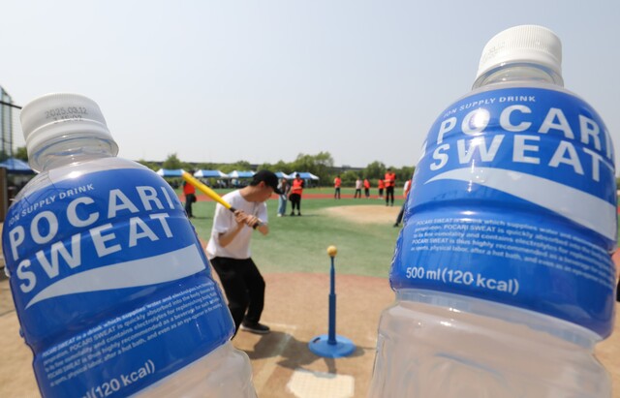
Tip to tip, the white bottle cap at pixel column 62, row 120 measures about 3.9cm.
As far as I can tell, the blue bottle label at pixel column 514, row 206 is 18.3cm from the camera.
The distance of the white bottle cap at pixel column 62, row 120 from the blue bottle label at pixel column 514, row 206 is about 20.4cm.
From where the picture was taken, the white bottle cap at pixel column 62, row 120 is about 20.6cm away.
